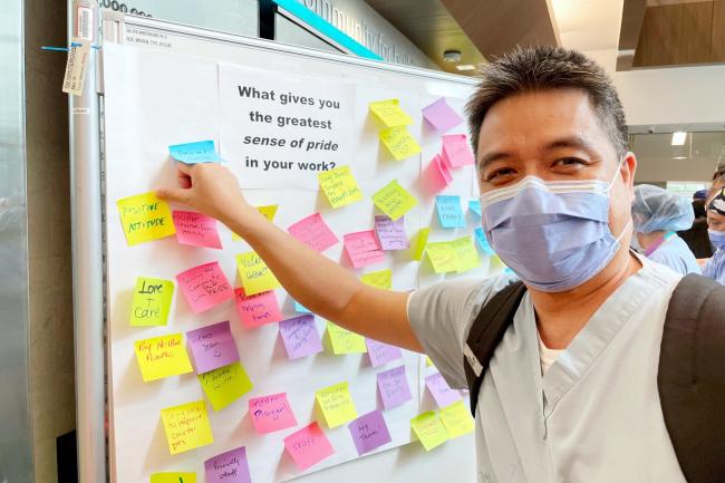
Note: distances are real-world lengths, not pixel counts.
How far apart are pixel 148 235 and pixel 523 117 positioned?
0.66m

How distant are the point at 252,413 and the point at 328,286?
297mm

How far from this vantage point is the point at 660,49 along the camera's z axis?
12.0 ft

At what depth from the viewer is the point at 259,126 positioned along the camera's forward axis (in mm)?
1032

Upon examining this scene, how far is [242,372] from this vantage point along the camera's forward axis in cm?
104

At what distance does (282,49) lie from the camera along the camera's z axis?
106 cm

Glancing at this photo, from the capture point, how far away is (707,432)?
62 cm

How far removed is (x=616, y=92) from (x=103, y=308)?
91 centimetres

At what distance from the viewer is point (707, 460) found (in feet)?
2.00

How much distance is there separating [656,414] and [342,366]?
67 cm

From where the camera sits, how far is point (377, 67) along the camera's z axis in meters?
1.21

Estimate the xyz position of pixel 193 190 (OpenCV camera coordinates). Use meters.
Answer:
(-0.30, -0.09, 0.94)

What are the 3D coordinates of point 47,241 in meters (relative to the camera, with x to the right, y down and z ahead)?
(-0.64, 0.00, 1.06)

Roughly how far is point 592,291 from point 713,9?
3.42 meters

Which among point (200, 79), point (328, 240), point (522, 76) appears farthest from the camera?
point (328, 240)

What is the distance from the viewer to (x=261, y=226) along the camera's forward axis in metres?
0.97

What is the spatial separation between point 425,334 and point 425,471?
504mm

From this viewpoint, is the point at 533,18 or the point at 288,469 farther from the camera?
the point at 533,18

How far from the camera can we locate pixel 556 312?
850 mm

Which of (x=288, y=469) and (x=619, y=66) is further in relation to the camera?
(x=619, y=66)

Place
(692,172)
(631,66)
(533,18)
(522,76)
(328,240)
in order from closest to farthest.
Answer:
(522,76) < (328,240) < (533,18) < (631,66) < (692,172)

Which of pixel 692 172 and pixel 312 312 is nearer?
pixel 312 312

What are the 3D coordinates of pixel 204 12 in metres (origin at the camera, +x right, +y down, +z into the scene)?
(-0.46, -0.67, 1.53)
